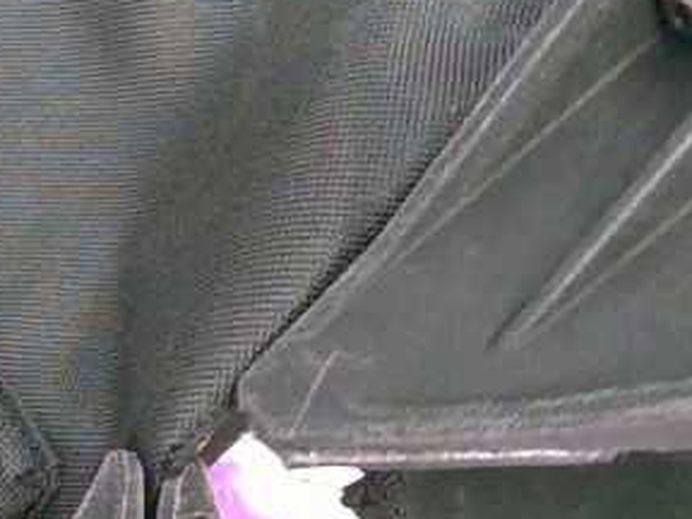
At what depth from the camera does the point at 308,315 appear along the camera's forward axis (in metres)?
0.127

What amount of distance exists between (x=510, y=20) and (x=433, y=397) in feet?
0.215

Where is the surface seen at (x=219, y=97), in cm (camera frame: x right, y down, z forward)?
(-2.5, -3.2, 18.8)

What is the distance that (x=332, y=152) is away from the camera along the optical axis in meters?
0.149

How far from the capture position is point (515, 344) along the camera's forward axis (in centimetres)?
11.2

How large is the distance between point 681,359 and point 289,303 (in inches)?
2.21

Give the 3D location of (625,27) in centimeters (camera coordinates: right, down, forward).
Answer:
(3.3, -2.8, 12.4)

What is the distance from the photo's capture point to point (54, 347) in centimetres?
19.0

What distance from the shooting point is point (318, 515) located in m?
0.261

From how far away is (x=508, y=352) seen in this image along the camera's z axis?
112 millimetres

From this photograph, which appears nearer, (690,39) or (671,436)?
(671,436)

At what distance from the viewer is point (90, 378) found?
0.187m

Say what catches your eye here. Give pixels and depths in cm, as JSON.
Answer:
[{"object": "bag", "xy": [27, 87], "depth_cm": 20.0}]

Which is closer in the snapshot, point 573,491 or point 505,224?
point 505,224

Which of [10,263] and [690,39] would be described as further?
[10,263]

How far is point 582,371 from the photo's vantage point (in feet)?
0.353
